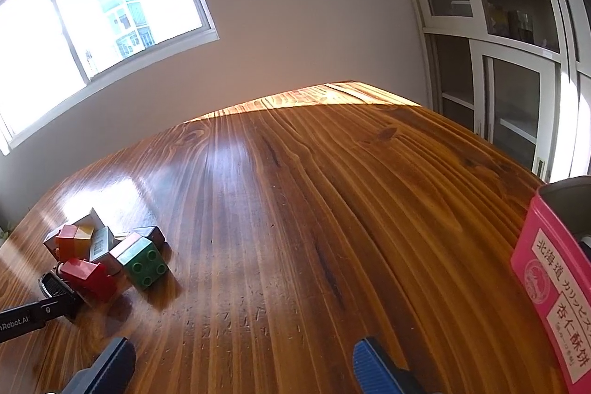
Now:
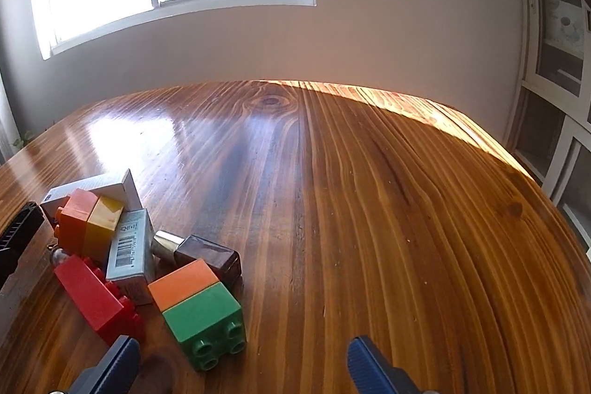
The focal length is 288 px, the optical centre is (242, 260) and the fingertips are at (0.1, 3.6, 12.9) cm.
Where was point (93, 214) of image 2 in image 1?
[76, 234]
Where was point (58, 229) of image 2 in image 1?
[58, 251]
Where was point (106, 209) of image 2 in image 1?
[84, 232]
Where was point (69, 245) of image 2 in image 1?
[66, 258]
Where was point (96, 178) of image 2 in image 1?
[74, 220]
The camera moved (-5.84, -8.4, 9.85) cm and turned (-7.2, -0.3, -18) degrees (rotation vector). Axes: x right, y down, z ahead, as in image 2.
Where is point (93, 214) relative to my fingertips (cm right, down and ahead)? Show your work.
In image 1: (76, 234)
Lens distortion: too large to triangulate
Depth by eye ≈ 16.7 cm
Right of the camera ≈ -9.7 cm
Down from the camera ≈ -3.0 cm
From the fingertips = (right, down, depth) - fingertips = (-9.7, -3.0, 16.7) - (0.1, 3.6, 12.9) = (-9.8, -6.6, 3.8) cm
Between the fingers? no
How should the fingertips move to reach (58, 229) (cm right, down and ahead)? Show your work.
In image 1: (58, 251)
Lens distortion: too large to triangulate
Depth by eye ≈ 16.6 cm
Right of the camera ≈ -12.5 cm
Down from the camera ≈ -2.1 cm
From the fingertips = (right, down, depth) - fingertips = (-12.5, -2.1, 16.6) - (0.1, 3.6, 12.9) = (-12.6, -5.7, 3.7) cm
Between the fingers? no
